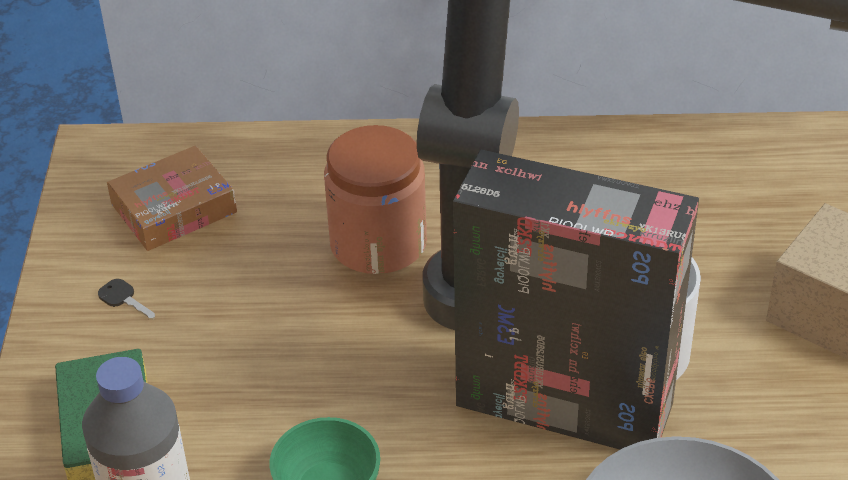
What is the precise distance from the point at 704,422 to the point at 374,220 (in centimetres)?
30.9

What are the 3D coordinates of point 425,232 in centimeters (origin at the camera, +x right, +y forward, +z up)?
(0.1, 137.4, 0.6)

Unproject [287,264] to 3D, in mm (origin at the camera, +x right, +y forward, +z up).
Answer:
(-117, 1379, -21)

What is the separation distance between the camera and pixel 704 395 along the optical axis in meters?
1.263

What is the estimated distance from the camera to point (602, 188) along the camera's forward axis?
1.115 metres

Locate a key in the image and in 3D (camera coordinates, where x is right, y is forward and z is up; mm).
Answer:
(122,296), at (-252, 1352, -47)

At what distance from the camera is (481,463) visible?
122.0 cm

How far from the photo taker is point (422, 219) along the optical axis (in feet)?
4.441

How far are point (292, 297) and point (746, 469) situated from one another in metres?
0.407

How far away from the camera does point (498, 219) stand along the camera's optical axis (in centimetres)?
110.7

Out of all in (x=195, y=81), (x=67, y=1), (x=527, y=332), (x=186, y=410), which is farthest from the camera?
(x=67, y=1)

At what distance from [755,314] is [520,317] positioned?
0.257 m

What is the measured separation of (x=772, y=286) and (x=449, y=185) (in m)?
0.277

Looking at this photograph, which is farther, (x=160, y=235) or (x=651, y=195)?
(x=160, y=235)

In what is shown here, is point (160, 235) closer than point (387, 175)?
No

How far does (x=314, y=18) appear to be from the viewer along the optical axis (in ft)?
5.821

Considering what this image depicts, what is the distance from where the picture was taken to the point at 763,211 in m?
1.413

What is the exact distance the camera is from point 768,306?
1306mm
